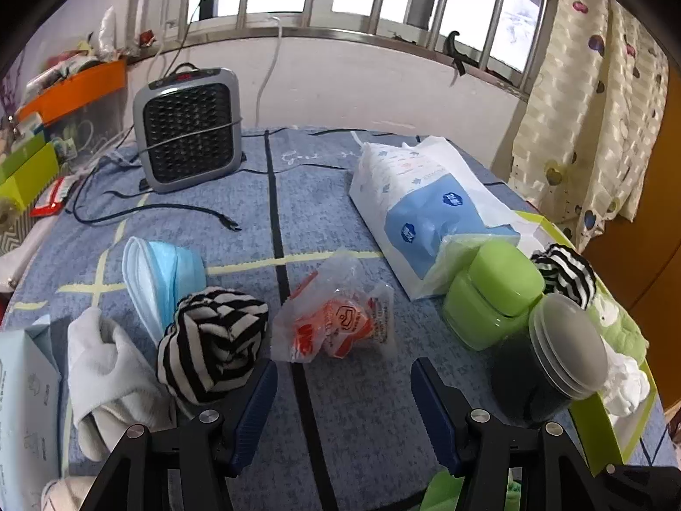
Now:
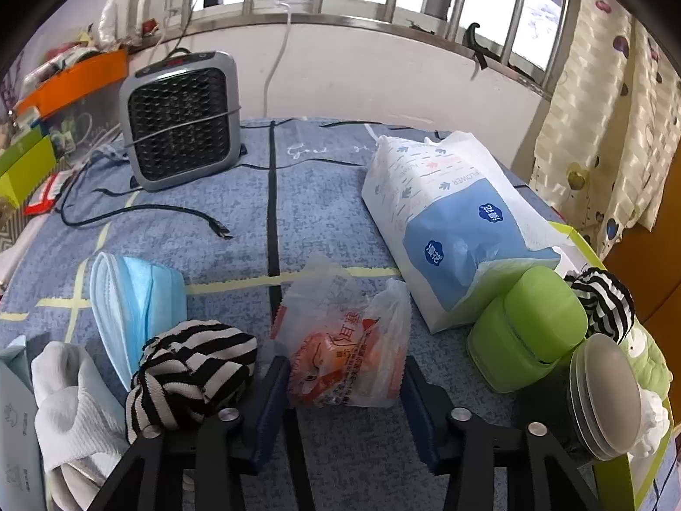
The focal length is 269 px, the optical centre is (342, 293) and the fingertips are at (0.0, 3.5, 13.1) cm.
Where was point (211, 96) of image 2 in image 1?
[218, 108]
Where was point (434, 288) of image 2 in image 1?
[410, 262]
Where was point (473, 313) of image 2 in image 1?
[445, 283]
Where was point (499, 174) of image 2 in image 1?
[466, 170]
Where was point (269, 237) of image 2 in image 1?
[273, 228]
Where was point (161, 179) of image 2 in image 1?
[172, 182]
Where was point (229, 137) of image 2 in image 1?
[232, 145]
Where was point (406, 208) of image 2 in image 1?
[386, 200]
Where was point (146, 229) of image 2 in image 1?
[163, 224]
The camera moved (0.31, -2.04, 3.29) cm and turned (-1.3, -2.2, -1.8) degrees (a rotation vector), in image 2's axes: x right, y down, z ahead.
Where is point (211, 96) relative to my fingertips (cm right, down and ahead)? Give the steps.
In image 1: (218, 108)
Lens distortion: too large to triangulate
Depth: about 16.8 cm
Right of the camera: about -11.5 cm
Down from the camera: about -17.4 cm
From the fingertips = (right, down, depth) - fingertips = (-11.5, -17.4, 16.8) - (0.0, 3.5, 13.1) = (-11.5, -20.9, 3.7) cm
Would closing now pinch that exact spot? no
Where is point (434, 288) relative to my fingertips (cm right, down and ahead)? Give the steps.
In image 1: (410, 262)
Lens distortion: small
With the camera's turn undone = (410, 262) rotated by (1.3, 2.2, 1.8) degrees = (422, 258)
Disparity in y = 258 - 288 = -30 px
Pixels from centre = 258 - 293 = -35 px
Depth = (focal length * move down - pixels from centre * move ahead) / disparity = (269 * (-2.04) - (-35) * 3.29) / (-30) = (-548.76 - (-115.15)) / (-30) = -433.61 / (-30) = 14.5 cm
Right of the camera: about 5.2 cm
Down from the camera: about -0.3 cm
From the fingertips = (right, down, depth) - fingertips = (5.2, -0.3, 14.5) - (0.0, 3.5, 13.1) = (5.2, -3.8, 1.4) cm
Would closing now pinch that exact spot? no
